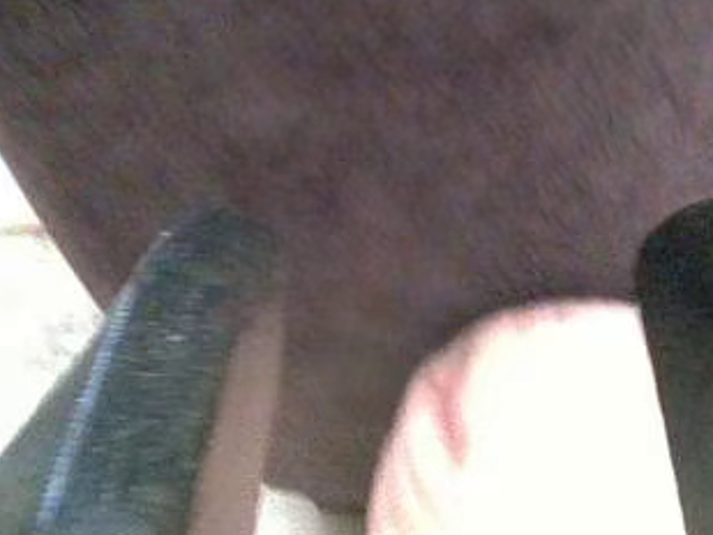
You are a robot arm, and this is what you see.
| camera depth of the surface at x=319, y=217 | 9 inches |
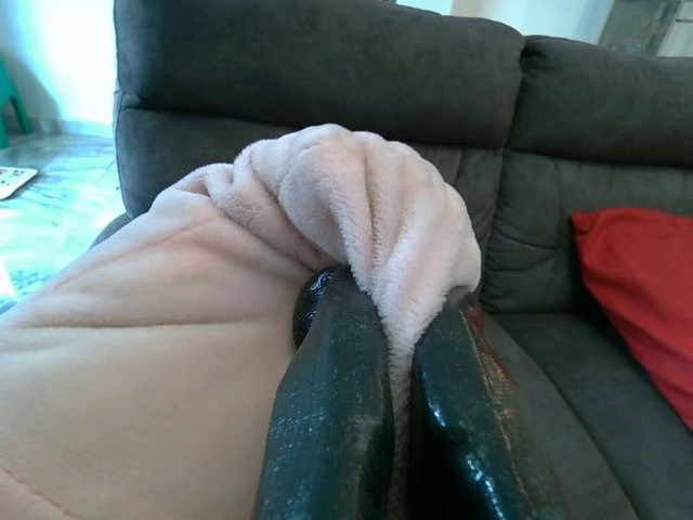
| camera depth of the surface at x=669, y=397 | 26 inches |
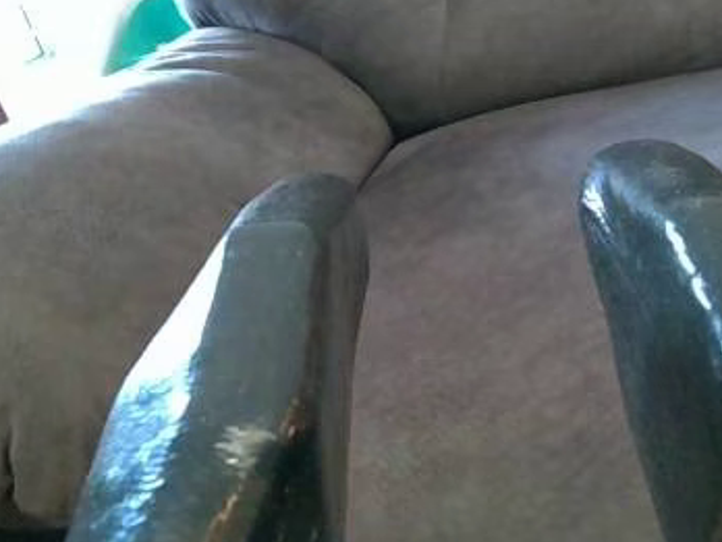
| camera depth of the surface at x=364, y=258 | 3 inches |
